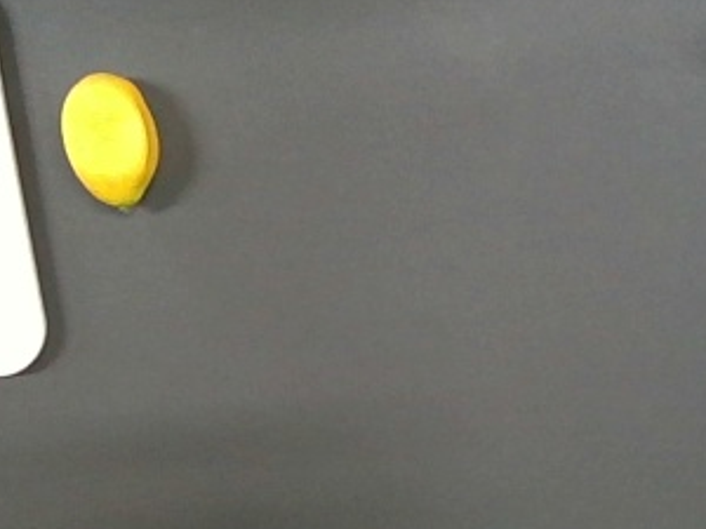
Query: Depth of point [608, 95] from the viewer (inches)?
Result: About 23.2 inches from the camera.
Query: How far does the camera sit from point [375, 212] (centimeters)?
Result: About 61.1 centimeters from the camera.
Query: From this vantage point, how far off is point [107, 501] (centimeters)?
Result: Roughly 65.2 centimeters from the viewpoint.
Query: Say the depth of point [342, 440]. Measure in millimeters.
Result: Roughly 634 millimeters.
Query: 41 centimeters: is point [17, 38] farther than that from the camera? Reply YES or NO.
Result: YES.
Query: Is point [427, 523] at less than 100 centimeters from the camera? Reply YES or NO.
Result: YES.
